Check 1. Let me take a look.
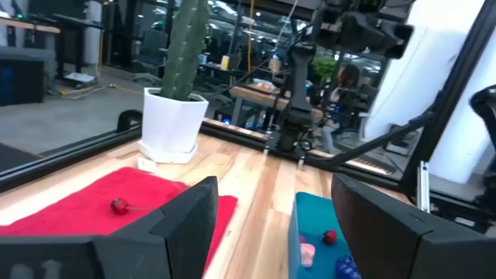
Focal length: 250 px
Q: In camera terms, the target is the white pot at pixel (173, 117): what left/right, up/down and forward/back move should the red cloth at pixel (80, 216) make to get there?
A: Right by 7.3 cm, then up by 15.0 cm, then forward by 17.4 cm
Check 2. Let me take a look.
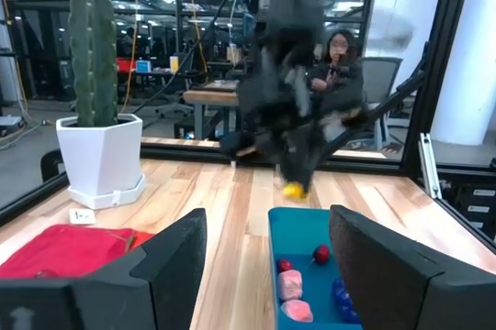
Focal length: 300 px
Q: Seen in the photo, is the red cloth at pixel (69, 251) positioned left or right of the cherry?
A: Left
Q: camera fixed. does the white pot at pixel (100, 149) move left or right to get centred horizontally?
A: Right
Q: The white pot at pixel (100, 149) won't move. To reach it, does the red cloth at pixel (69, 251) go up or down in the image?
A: Up
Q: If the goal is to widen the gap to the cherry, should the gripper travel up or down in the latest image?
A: Up
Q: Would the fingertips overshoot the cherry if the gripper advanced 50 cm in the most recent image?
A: Yes
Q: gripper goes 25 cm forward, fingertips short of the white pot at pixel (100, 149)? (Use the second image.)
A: Yes
